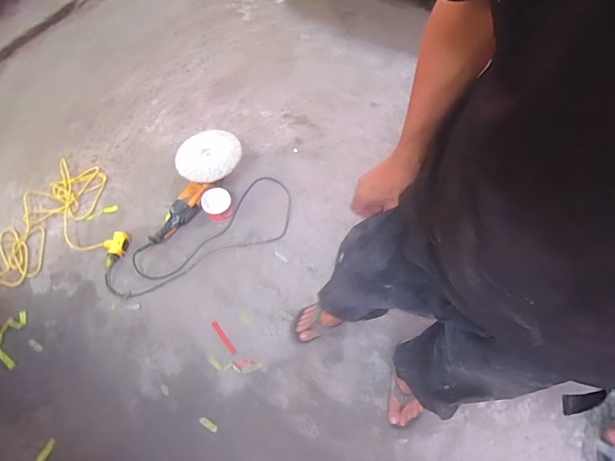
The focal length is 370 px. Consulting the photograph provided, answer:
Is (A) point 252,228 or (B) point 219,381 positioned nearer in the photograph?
(B) point 219,381

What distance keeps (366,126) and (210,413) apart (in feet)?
4.177

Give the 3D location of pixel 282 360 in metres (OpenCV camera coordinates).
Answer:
(-0.079, 0.409, 1.172)

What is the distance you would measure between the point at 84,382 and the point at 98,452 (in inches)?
7.85

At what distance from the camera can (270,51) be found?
189.4 centimetres

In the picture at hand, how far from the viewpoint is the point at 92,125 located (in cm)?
159.3

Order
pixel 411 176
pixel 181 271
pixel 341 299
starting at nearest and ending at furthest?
pixel 411 176 → pixel 341 299 → pixel 181 271

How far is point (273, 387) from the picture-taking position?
3.739ft

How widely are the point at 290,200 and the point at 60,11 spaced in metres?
1.627

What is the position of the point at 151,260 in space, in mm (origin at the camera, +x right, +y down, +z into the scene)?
(-535, 105, 1282)

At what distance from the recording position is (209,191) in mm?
1356

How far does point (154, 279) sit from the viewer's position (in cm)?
126.2

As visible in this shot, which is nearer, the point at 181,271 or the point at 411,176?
the point at 411,176

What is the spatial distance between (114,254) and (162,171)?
1.280ft

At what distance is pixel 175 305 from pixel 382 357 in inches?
27.10

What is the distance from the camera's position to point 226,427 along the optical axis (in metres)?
1.074

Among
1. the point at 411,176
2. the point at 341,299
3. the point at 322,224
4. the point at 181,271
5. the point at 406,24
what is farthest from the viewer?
the point at 406,24

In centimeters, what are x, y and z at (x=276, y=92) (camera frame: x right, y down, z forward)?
(-14.7, -65.1, 175.6)

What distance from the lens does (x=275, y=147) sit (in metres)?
1.590

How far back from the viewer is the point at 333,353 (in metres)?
1.185

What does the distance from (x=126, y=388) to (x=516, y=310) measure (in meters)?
1.142

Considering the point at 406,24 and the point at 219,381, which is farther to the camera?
the point at 406,24

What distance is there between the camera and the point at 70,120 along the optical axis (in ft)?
5.262
